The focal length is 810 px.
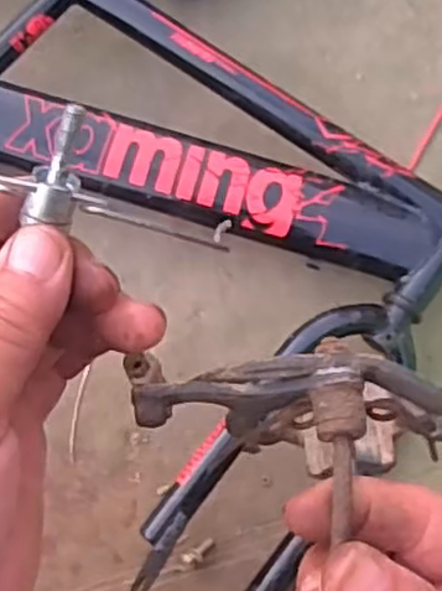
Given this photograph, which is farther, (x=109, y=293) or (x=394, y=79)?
(x=394, y=79)

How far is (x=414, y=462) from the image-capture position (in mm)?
751

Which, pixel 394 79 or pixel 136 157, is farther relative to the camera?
pixel 394 79

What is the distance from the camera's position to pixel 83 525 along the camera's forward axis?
0.711 m

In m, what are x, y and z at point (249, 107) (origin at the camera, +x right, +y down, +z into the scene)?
(0.027, -0.179, 0.753)

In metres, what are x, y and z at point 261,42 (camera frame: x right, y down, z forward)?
(0.044, -0.270, 0.842)

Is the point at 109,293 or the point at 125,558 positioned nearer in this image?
the point at 109,293

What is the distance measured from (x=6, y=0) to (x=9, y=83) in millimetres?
138

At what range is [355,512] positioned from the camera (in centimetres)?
24.2

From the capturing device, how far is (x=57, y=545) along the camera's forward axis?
27.75 inches

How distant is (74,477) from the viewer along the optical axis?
28.25 inches

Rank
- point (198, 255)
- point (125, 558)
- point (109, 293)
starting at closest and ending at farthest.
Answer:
point (109, 293) → point (125, 558) → point (198, 255)

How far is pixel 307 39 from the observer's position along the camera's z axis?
2.788 feet

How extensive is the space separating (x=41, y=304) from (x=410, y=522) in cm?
12.5

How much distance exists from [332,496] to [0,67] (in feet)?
2.033

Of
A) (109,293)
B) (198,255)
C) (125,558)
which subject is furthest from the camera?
(198,255)

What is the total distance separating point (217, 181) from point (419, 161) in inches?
8.94

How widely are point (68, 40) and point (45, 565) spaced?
0.505 m

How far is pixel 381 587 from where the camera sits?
0.220 m

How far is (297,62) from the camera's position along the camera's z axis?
2.757ft

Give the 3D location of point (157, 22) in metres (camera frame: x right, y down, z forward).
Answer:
(-0.059, -0.256, 0.737)

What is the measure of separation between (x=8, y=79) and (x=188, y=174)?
21.7 centimetres

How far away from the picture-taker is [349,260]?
0.719 metres
